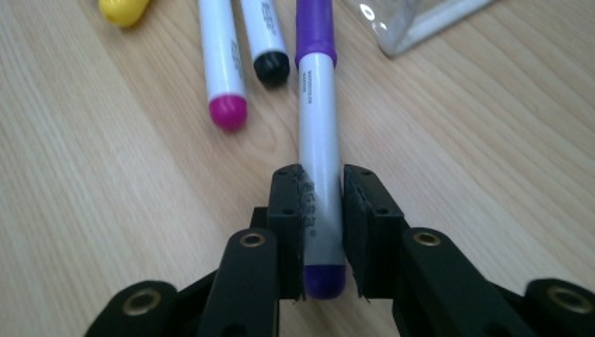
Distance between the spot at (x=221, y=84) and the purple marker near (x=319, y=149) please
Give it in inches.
1.9 inches

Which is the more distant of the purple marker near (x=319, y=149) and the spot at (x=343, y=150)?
the spot at (x=343, y=150)

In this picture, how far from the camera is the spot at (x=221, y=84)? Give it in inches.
4.5 inches

